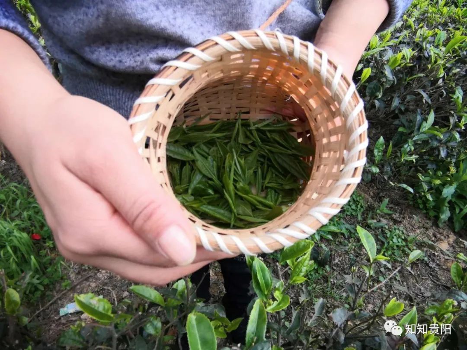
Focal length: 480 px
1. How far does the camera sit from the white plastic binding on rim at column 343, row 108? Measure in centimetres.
Roughly 30.4 cm from the viewpoint.
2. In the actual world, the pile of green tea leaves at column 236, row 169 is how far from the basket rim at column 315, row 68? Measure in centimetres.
Close to 13.3 cm.
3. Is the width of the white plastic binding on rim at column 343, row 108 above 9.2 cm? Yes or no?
yes
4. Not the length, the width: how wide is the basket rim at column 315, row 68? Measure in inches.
Just about 5.1 in.
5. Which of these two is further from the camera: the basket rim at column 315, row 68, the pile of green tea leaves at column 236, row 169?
Probably the pile of green tea leaves.
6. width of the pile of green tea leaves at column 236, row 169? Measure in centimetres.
It's about 12.0 cm across.
